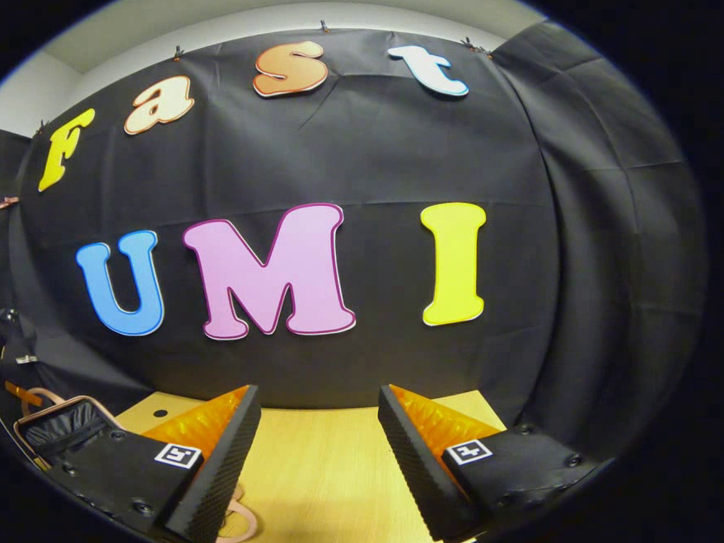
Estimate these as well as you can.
range to pixel x=348, y=353	58.9 cm
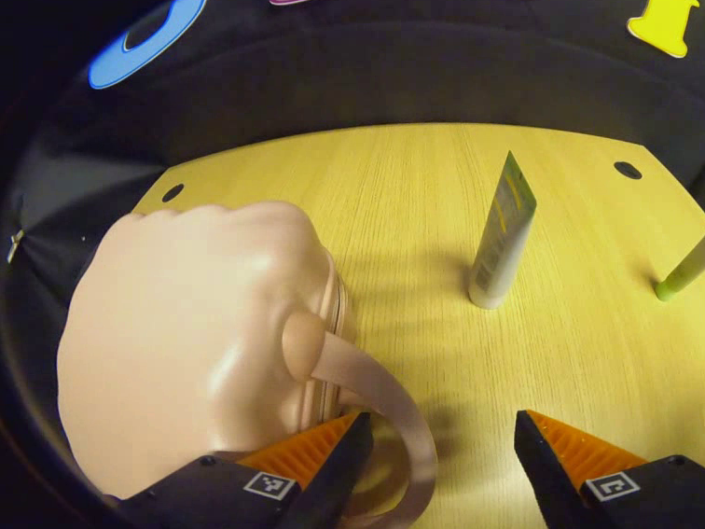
range to the wooden table near x=595, y=352	18.9 cm
